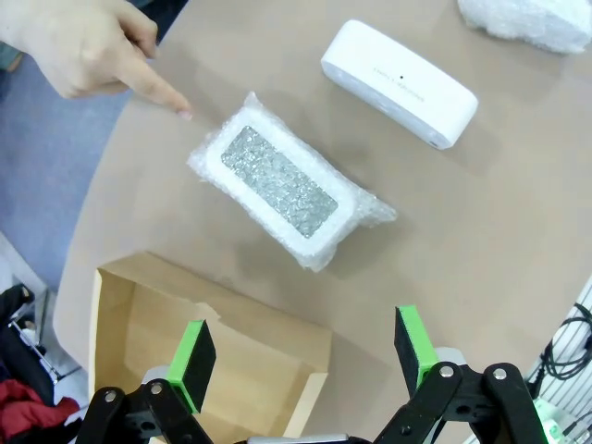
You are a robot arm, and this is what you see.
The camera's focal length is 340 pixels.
Say which is nearer to the lens: the bare white clock at <400, 82> or the bubble-wrapped clock at <284, 188>.
Answer:
Of the bare white clock at <400, 82> and the bubble-wrapped clock at <284, 188>, the lower depth value goes to the bare white clock.
Pixel <513, 172> is how far from the camera?
Answer:
The z-distance from the camera to pixel <513, 172> is 30.2cm.
How far off is pixel <583, 176> from whoever took this picture?
Answer:
Looking through the camera, pixel <583, 176> is about 28.6cm away.
How much extra depth does pixel <287, 187> have over pixel <412, 92>?
Answer:
Pixel <287, 187> is more remote from the camera than pixel <412, 92> by 4.1cm.
Does pixel <43, 300> or pixel <280, 431> sit farther from the camera?
Answer:
Between pixel <280, 431> and pixel <43, 300>, the one that lies farther from the camera is pixel <43, 300>.
